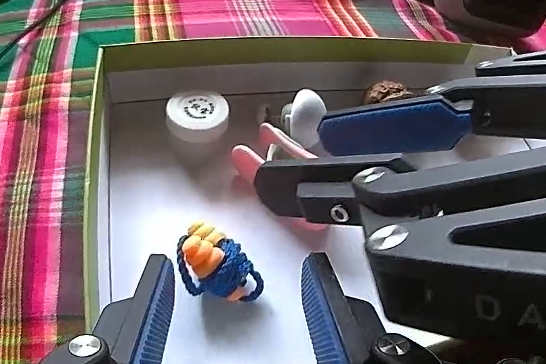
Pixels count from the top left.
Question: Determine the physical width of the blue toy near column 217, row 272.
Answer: I'd estimate 2.6 centimetres.

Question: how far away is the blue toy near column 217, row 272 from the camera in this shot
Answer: 13.1 centimetres, roughly.

